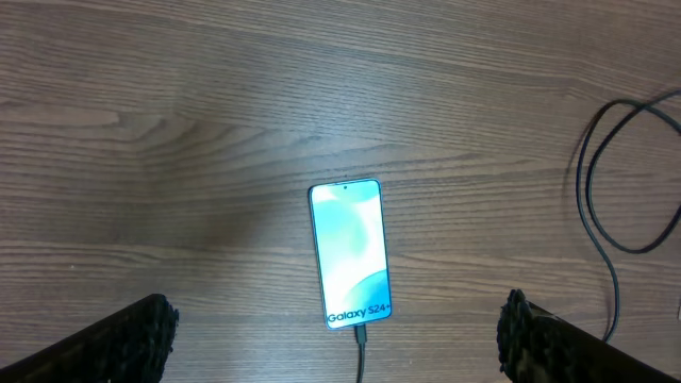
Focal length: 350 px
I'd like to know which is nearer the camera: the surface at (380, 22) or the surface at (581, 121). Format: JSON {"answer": "surface at (380, 22)"}
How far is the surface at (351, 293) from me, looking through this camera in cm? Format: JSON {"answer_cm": 37.6}
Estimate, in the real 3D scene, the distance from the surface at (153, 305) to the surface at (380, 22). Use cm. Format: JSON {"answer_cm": 34.8}
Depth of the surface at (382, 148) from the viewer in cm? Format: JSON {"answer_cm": 37.1}
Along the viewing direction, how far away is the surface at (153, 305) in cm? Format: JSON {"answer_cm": 8.7}
